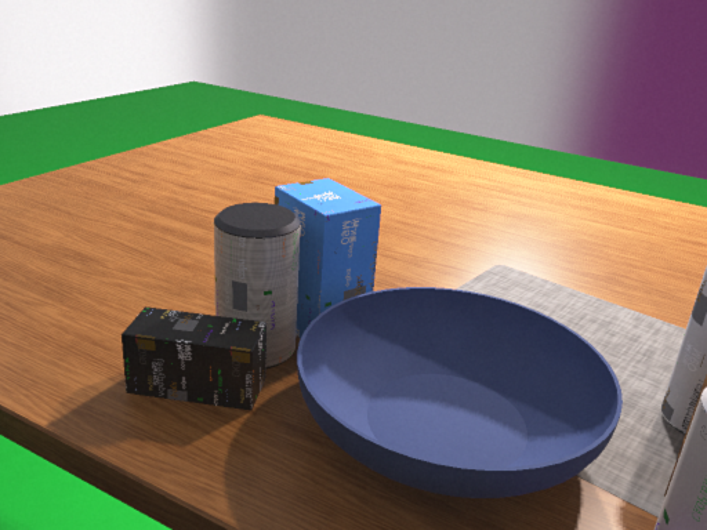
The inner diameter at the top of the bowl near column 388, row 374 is 21.7 cm.
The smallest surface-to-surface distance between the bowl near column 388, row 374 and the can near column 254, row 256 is 2.8 cm.
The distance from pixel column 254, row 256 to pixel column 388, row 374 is 14.4 cm.
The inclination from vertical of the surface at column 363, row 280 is 0 deg.
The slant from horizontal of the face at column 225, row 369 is 90 deg.
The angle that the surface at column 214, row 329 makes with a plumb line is 90 deg.
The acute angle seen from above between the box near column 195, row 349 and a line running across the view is 7 deg.
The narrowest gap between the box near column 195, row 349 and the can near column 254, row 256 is 0.5 cm.
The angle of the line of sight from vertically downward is 65 deg.
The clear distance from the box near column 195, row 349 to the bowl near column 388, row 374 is 3.1 cm.
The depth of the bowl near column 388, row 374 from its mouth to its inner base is 5.2 cm.
